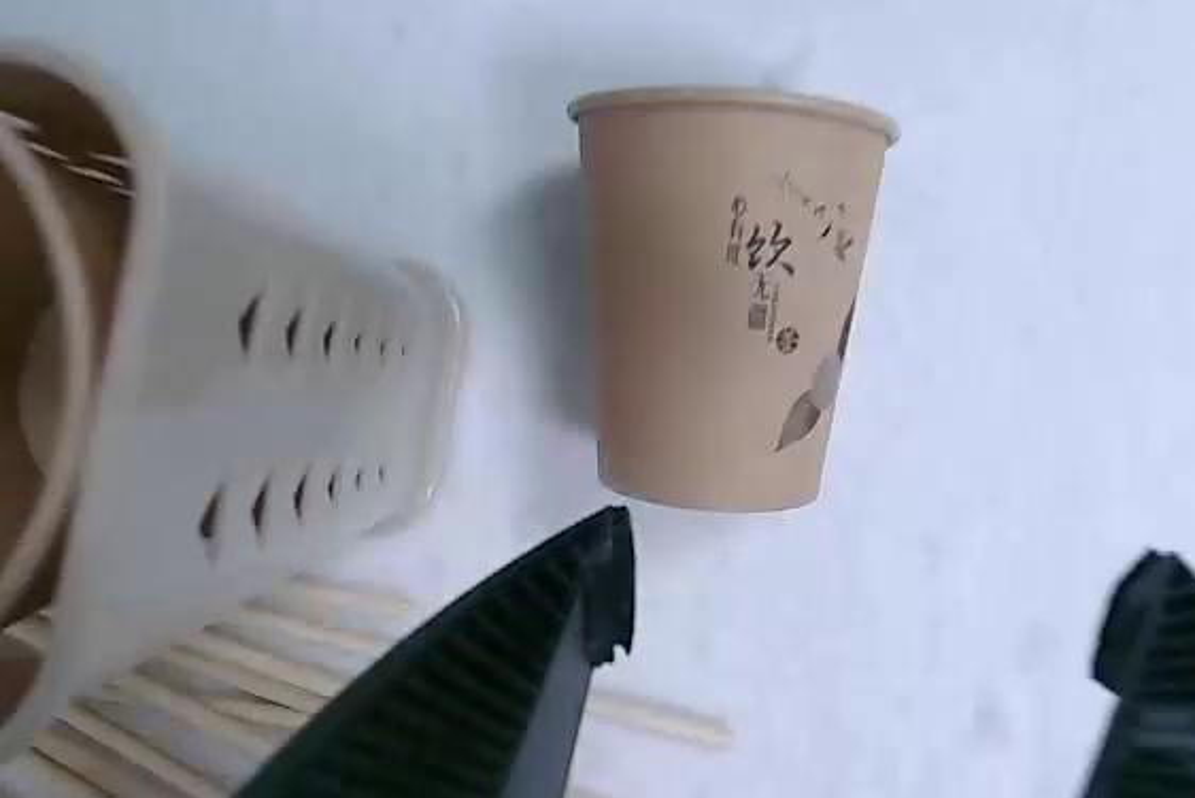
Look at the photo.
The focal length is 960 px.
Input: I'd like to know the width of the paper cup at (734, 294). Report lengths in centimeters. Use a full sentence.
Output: The width across the paper cup at (734, 294) works out to 5.8 cm.
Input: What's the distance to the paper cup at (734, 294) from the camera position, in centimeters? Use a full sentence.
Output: The range from the camera to the paper cup at (734, 294) is 19.5 cm.
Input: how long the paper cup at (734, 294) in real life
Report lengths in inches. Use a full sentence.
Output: The longest side of the paper cup at (734, 294) is approximately 3.3 in.
